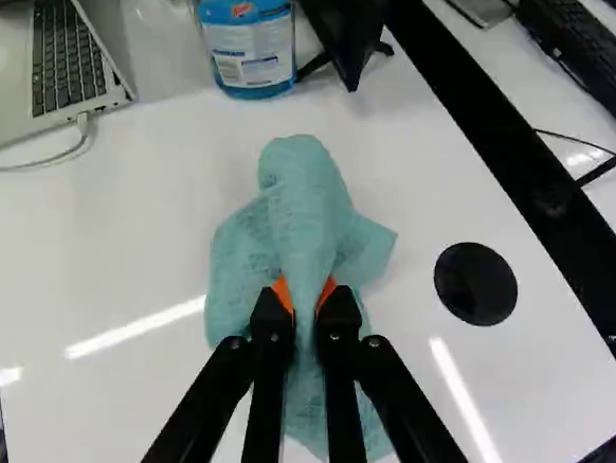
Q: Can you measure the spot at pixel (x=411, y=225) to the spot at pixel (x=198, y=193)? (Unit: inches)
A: Approximately 10.0 in.
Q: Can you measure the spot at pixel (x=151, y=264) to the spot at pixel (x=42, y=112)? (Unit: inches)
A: Approximately 10.4 in.
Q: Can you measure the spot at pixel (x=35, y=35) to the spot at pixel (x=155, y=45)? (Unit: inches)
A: Approximately 6.9 in.
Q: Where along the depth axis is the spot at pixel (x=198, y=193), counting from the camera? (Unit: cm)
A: Approximately 30.4 cm.
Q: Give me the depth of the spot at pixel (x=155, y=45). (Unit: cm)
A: Its depth is about 38.3 cm.
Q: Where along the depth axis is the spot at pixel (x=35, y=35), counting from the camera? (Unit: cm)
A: Looks like 35.8 cm.
